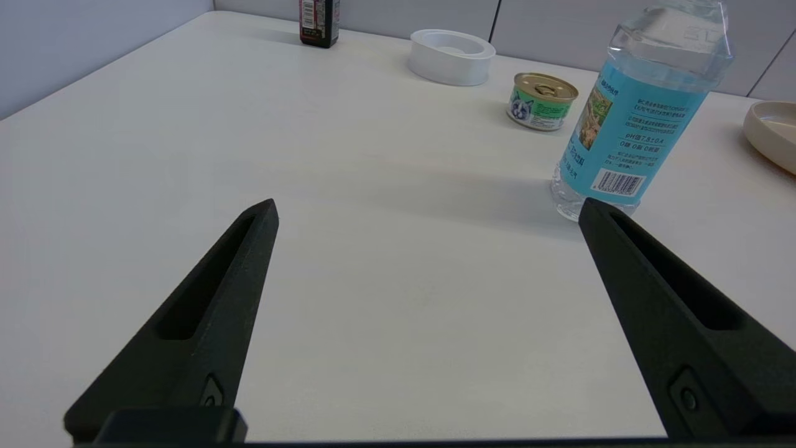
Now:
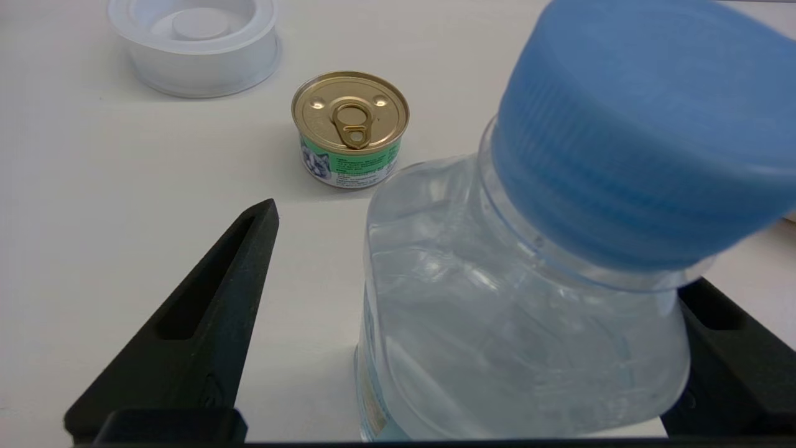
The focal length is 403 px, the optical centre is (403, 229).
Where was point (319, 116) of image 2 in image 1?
[527, 85]
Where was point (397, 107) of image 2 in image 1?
[570, 90]
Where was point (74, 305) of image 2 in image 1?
[401, 136]
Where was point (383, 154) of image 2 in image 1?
[563, 106]
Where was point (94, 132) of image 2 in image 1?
[396, 86]
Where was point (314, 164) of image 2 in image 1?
[520, 110]
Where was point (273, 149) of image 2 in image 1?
[490, 108]
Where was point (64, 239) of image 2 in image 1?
[391, 116]
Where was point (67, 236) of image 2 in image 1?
[392, 115]
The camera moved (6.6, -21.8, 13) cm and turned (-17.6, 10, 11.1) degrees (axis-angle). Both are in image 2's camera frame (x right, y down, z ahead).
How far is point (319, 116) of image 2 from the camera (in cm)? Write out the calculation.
Same point in image 1: (527, 85)
Lens distortion: small
Without the rotation = (527, 85) rotated by (17.6, -10, -11.1) degrees = (422, -88)
Disparity in y = -88 − 116 = -204 px
Pixels from centre = -88 − 229 = -317 px
Depth = (focal length × move down − pixels from centre × move ahead) ÷ disparity = (403 × (-21.8) − (-317) × 13) ÷ (-204) = (-8785.4 − (-4121)) ÷ (-204) = -4664.4 ÷ (-204) = 22.9 cm
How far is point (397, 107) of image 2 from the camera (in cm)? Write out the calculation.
Same point in image 1: (570, 90)
Lens distortion: small
Without the rotation = (570, 90) rotated by (17.6, -10, -11.1) degrees = (469, -86)
Disparity in y = -86 − 107 = -193 px
Pixels from centre = -86 − 229 = -315 px
Depth = (focal length × move down − pixels from centre × move ahead) ÷ disparity = (403 × (-21.8) − (-315) × 13) ÷ (-193) = (-8785.4 − (-4095)) ÷ (-193) = -4690.4 ÷ (-193) = 24.3 cm
